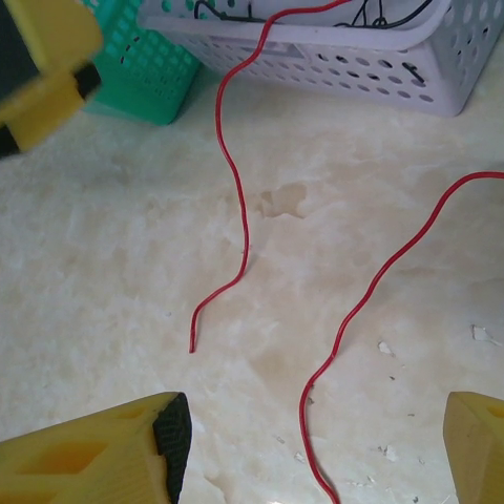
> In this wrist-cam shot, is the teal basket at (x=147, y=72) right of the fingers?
no
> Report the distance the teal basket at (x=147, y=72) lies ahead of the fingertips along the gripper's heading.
About 30.6 centimetres.
